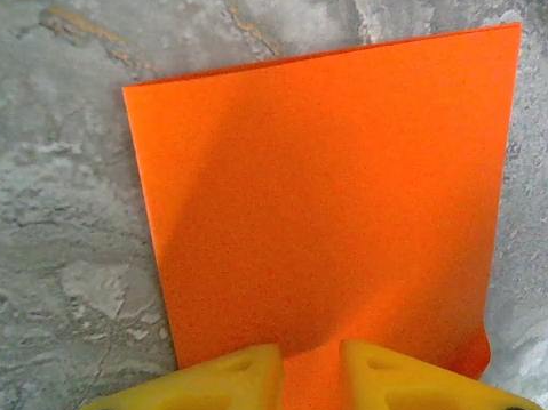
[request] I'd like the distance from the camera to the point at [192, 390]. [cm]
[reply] ~7 centimetres
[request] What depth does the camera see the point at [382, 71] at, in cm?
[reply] ~8 centimetres
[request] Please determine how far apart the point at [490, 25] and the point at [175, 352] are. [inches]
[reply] ~4 inches
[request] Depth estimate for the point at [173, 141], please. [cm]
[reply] ~7 centimetres
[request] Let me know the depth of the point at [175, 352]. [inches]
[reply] ~3 inches
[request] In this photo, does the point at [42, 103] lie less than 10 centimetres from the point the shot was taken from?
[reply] yes
